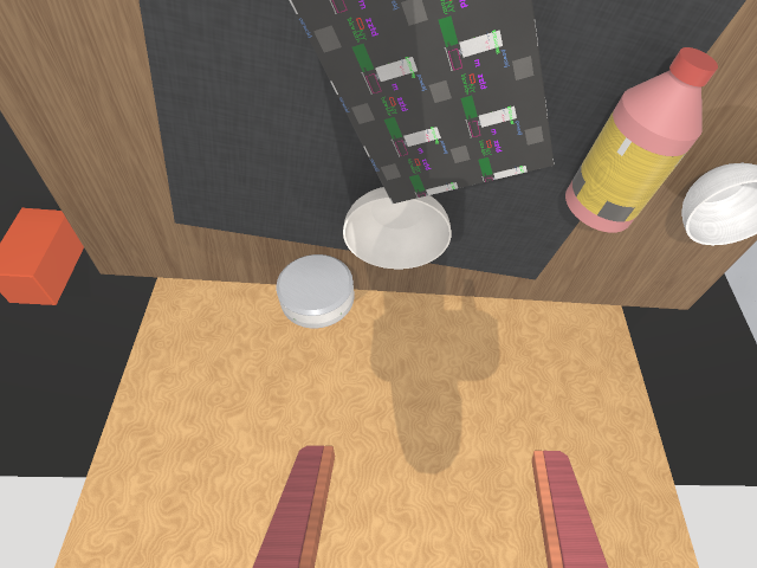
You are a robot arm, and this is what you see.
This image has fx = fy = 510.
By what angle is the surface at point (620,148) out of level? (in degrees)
55°
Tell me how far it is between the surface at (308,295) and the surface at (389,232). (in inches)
4.5 inches
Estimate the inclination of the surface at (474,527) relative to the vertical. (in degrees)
0°
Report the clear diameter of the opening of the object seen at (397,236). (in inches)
4.2 inches
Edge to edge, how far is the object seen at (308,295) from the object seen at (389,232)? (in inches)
1.5 inches
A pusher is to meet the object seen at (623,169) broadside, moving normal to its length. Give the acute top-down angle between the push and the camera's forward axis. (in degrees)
82°
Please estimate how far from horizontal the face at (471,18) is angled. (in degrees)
0°
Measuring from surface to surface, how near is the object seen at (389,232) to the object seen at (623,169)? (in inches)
4.5 inches
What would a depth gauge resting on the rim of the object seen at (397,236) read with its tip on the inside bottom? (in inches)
1.4 inches
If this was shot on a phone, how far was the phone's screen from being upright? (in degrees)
36°
